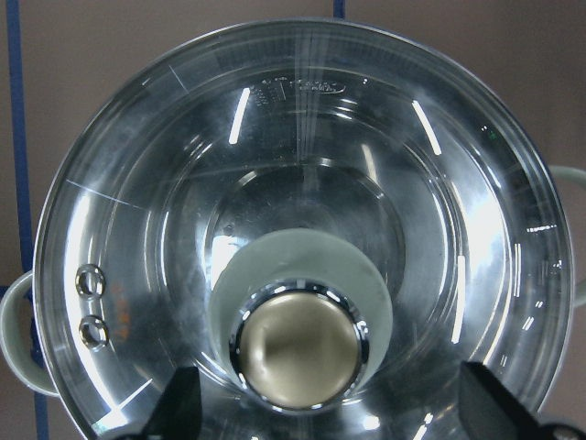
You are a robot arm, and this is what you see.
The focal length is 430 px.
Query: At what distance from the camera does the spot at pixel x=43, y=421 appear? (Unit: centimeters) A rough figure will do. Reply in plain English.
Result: In this image, the depth of the spot at pixel x=43, y=421 is roughly 34 centimeters.
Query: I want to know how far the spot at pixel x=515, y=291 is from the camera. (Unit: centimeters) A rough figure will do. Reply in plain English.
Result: The spot at pixel x=515, y=291 has a depth from the camera of 20 centimeters.
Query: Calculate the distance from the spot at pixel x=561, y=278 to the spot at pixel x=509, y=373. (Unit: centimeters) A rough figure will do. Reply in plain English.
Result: The straight-line distance between the spot at pixel x=561, y=278 and the spot at pixel x=509, y=373 is 5 centimeters.
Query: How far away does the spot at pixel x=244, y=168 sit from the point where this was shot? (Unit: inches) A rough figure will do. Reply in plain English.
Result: Looking through the camera, the spot at pixel x=244, y=168 is about 11 inches away.
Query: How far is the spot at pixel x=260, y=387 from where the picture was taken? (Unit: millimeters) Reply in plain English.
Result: The camera sees the spot at pixel x=260, y=387 at a depth of 129 millimeters.
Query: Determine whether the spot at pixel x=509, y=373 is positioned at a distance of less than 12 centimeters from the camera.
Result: No.
